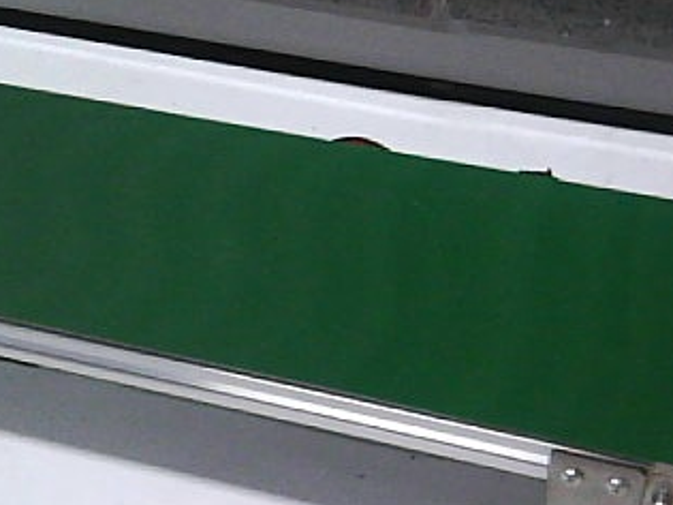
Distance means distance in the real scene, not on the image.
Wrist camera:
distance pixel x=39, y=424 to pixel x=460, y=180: 8.4 inches.
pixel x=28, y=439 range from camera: 18.2 inches.
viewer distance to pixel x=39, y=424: 18.5 inches.
